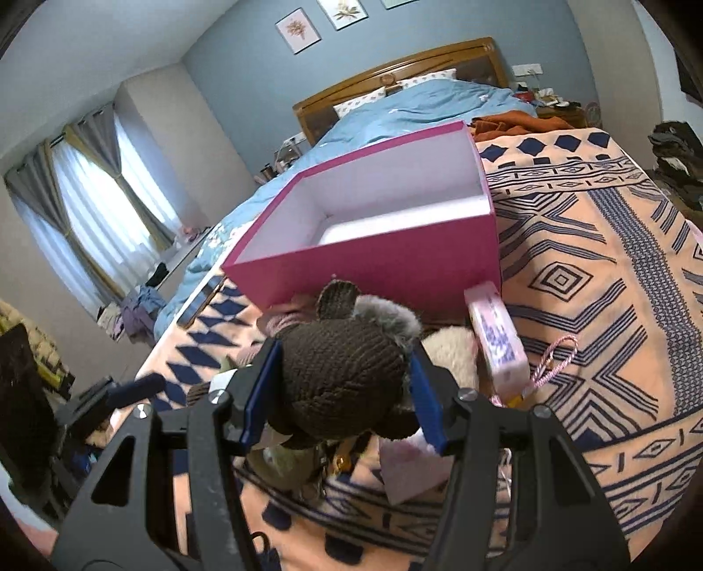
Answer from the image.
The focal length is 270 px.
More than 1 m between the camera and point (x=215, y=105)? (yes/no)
yes

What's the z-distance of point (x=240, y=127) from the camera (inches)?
95.9 in

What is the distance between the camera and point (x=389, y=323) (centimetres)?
11.5 cm

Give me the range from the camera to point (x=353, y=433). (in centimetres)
10.0 cm

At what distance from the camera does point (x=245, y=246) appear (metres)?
0.340 m

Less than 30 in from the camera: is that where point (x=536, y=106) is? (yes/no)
no

